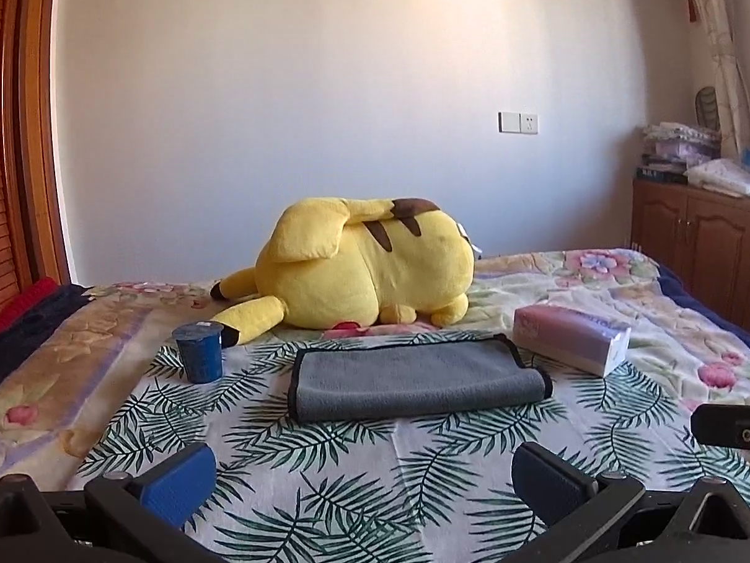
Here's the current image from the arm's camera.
Operator: If the left half of the photo were blacked out, could you still see the pink tissue pack?
(1) yes
(2) no
Robot: 1
Operator: If the box drawn around the yellow plush toy is expanded until it covers the pink tissue pack too, which vertical edge of the box stays where it was, the left or right one?
(1) right
(2) left
Robot: 2
